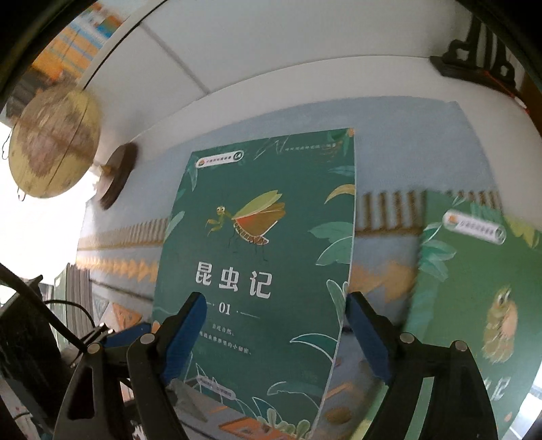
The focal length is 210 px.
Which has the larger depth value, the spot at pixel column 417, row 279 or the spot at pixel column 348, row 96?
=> the spot at pixel column 348, row 96
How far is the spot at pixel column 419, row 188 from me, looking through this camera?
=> about 114 mm
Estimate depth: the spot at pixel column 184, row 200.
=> about 188 mm
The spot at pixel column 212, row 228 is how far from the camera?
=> about 164 mm
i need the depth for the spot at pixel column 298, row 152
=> about 151 mm
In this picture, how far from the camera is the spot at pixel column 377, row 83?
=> about 145 mm
